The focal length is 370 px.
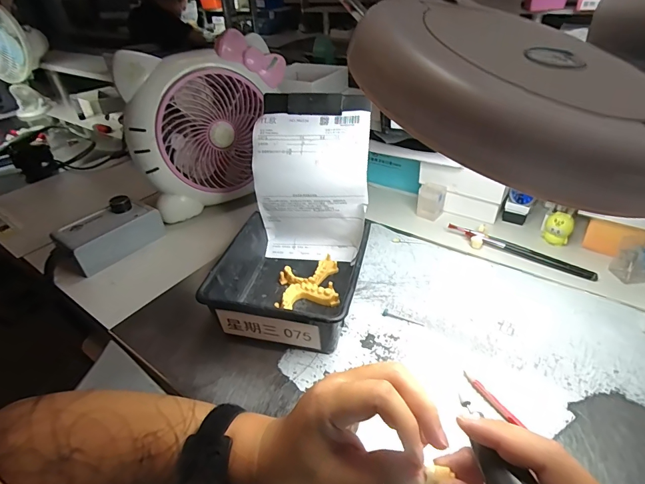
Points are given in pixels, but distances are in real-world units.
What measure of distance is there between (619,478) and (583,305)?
197 mm

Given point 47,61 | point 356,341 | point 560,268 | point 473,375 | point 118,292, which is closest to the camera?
point 473,375

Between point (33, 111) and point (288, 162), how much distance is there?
1228 mm

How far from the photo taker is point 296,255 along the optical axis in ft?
1.750

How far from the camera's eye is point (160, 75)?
0.527 metres

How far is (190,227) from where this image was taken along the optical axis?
624mm

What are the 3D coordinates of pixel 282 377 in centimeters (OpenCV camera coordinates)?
(-4.1, 13.8, 37.9)

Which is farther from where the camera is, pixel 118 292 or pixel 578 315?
pixel 118 292

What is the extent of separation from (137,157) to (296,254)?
28.2 cm

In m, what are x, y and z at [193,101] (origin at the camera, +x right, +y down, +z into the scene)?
(-0.207, -0.225, 0.596)

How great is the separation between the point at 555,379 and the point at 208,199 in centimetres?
54.4

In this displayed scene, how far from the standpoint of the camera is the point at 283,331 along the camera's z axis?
0.389 m

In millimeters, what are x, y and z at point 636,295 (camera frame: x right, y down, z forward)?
(378, 65, 448)

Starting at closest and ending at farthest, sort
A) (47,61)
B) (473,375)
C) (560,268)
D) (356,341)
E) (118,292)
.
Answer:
(473,375) → (356,341) → (560,268) → (118,292) → (47,61)

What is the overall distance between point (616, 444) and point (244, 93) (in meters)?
0.623

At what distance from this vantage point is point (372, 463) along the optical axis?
23.6cm

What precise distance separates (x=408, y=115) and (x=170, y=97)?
0.473m

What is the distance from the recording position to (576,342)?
394 mm

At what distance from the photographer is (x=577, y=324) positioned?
41.3 cm

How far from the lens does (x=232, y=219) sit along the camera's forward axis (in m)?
0.645

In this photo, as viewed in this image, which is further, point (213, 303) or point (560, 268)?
point (560, 268)

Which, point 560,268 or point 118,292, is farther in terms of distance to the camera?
point 118,292

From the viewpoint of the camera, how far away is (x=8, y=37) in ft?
3.444
